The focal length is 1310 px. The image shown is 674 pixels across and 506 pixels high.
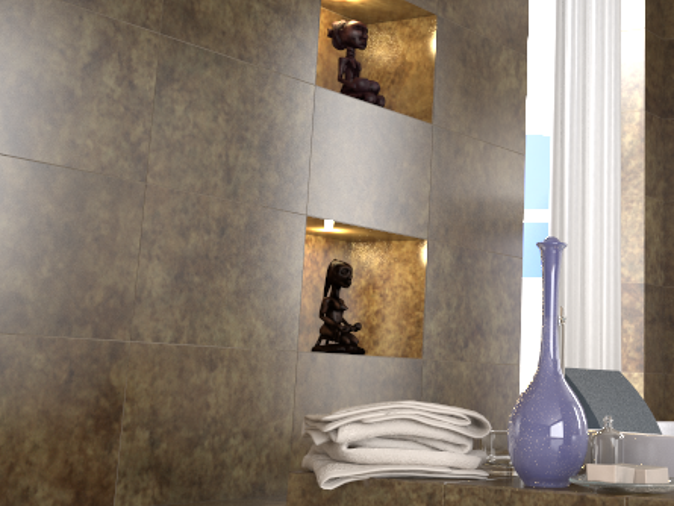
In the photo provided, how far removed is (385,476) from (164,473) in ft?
3.08

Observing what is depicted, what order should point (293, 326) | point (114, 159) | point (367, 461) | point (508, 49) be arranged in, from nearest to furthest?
point (367, 461)
point (114, 159)
point (293, 326)
point (508, 49)

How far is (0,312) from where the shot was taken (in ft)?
9.18

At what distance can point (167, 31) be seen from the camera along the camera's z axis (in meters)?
3.16

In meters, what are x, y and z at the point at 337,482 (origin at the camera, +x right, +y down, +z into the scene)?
(0.01, 0.39, 2.34)

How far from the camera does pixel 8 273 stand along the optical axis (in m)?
2.81

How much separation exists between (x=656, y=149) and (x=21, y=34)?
329 centimetres

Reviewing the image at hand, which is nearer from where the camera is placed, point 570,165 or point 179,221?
point 179,221

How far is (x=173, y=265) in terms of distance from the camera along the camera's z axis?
318 cm

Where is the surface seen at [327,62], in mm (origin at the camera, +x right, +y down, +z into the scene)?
(-31, -597, 4117)

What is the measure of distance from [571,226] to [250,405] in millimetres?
1712

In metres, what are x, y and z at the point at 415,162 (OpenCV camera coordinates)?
(0.24, -0.27, 3.99)

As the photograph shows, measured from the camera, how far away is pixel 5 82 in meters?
2.80

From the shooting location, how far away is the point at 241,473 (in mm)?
3368

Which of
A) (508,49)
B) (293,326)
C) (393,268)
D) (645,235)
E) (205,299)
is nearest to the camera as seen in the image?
(205,299)

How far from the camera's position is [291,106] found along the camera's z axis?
3.53 m

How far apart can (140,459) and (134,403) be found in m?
0.13

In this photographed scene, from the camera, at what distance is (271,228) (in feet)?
11.4

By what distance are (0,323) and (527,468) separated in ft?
3.86

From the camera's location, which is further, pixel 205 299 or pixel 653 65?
pixel 653 65

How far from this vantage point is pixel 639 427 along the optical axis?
3185 mm

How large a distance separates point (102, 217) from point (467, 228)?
1527 millimetres

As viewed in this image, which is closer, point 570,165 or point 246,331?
point 246,331
